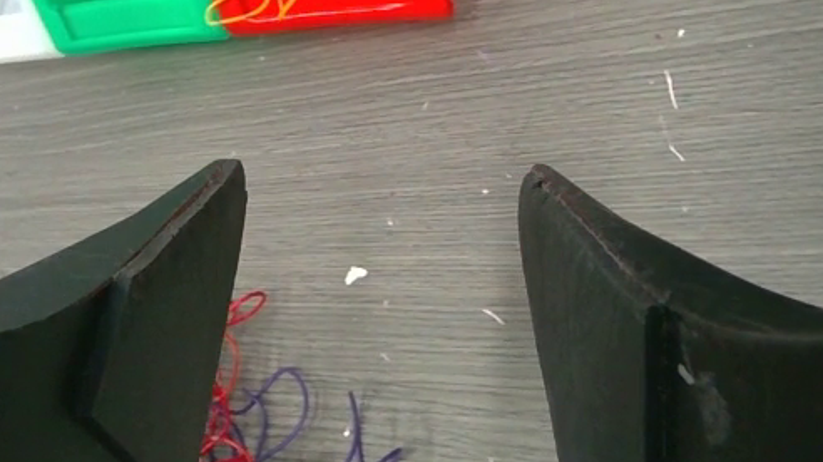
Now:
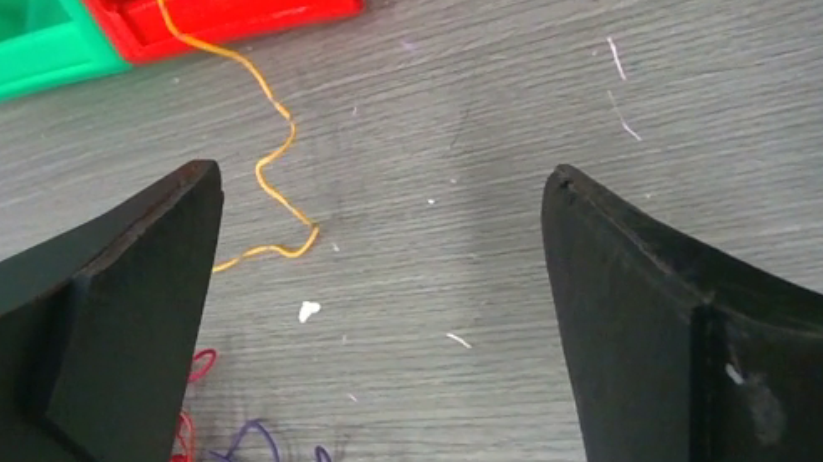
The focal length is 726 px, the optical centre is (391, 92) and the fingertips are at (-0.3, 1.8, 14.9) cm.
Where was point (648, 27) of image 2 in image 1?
[702, 66]
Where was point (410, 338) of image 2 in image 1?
[448, 310]
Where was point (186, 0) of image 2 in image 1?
out of view
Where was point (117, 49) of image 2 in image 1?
[222, 18]
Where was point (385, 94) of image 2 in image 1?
[456, 94]
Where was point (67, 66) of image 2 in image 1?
[169, 27]
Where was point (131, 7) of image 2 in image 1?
out of view
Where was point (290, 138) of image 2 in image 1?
[361, 121]
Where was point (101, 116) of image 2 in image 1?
[184, 81]
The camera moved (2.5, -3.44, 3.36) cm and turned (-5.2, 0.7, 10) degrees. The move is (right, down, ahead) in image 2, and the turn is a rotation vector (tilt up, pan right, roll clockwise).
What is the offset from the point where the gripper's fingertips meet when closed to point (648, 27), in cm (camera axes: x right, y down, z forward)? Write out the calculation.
Same point in image 1: (702, 66)
Lens distortion: small
With the camera's turn undone = (702, 66) rotated by (5.2, -0.7, -10) degrees = (680, -53)
Disparity in y = -53 - 27 = -80 px
Pixels from centre = -53 - 92 = -145 px
Depth = (focal length * move down - pixels from centre * move ahead) / disparity = (726 * (-3.44) - (-145) * 3.36) / (-80) = (-2497.44 - (-487.2)) / (-80) = -2010.24 / (-80) = 25.1 cm
Right of the camera = (x - centre x) * depth / focal length = (648 - 391) * 25.1 / 726 = 8.9 cm
Down from the camera = (y - centre y) * depth / focal length = (27 - 92) * 25.1 / 726 = -2.2 cm
Offset = (right, down, depth) - fingertips = (8.9, -2.2, 25.1) - (-0.3, 1.8, 14.9) = (9.2, -4.0, 10.2) cm
Is that point where the fingertips would close? no
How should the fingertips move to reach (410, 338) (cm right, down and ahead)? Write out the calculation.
Same point in image 1: (448, 310)
Lens distortion: small
With the camera's turn undone = (448, 310) rotated by (5.2, -0.7, -10) degrees = (468, 228)
Disparity in y = 228 - 338 = -110 px
Pixels from centre = 228 - 92 = 136 px
Depth = (focal length * move down - pixels from centre * move ahead) / disparity = (726 * (-3.44) - 136 * 3.36) / (-110) = (-2497.44 - 456.96) / (-110) = -2954.4 / (-110) = 26.9 cm
Right of the camera = (x - centre x) * depth / focal length = (410 - 391) * 26.9 / 726 = 0.7 cm
Down from the camera = (y - centre y) * depth / focal length = (338 - 92) * 26.9 / 726 = 9.1 cm
Offset = (right, down, depth) - fingertips = (0.7, 9.1, 26.9) - (-0.3, 1.8, 14.9) = (1.0, 7.3, 12.0) cm
Is that point where the fingertips would close? no
